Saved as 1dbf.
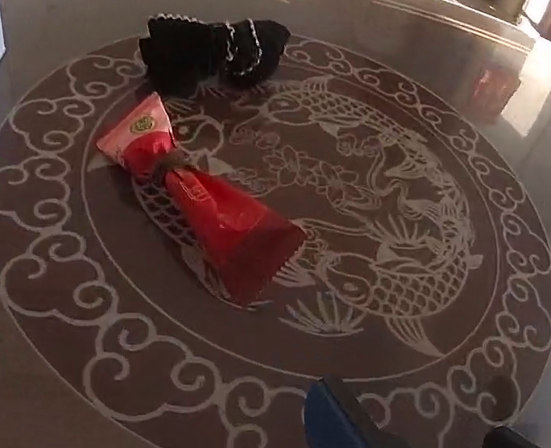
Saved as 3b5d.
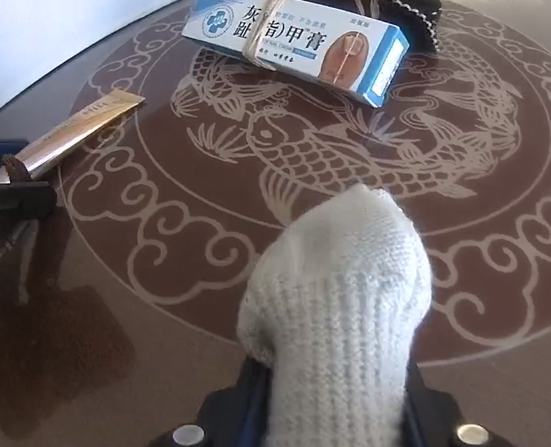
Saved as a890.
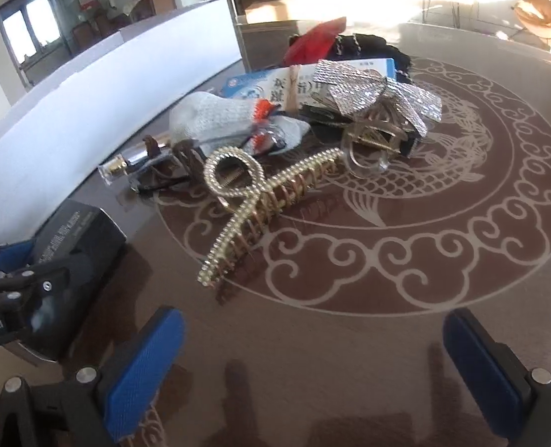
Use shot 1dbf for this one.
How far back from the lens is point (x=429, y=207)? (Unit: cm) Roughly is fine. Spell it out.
Thirty-one centimetres.
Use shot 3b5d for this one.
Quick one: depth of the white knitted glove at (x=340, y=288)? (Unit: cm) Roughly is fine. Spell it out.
Ten centimetres.
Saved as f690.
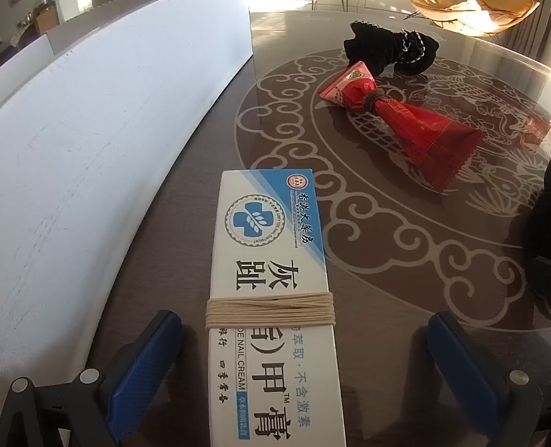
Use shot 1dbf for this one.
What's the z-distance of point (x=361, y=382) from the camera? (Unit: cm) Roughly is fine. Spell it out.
Twenty-two centimetres.
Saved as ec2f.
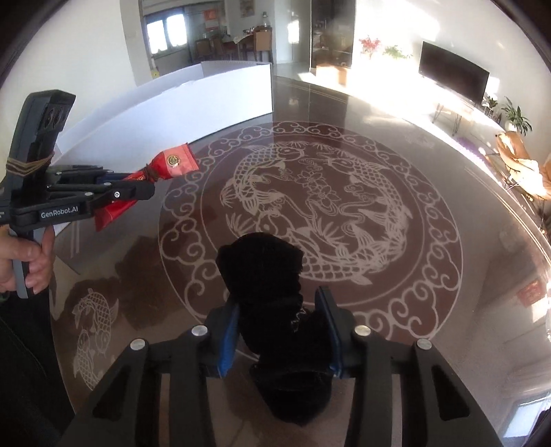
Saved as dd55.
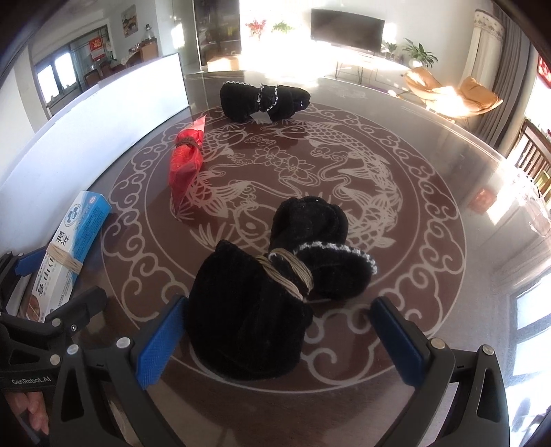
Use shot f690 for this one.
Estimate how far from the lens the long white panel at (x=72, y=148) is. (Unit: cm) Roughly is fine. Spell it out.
Nine centimetres.
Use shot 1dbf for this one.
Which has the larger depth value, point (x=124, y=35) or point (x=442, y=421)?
Point (x=124, y=35).
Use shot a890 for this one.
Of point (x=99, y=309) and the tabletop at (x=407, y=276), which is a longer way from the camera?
Point (x=99, y=309).
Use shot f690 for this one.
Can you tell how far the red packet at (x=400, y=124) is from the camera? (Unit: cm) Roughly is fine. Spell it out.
Fifteen centimetres.
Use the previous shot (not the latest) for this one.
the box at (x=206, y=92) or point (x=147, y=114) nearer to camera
Point (x=147, y=114).
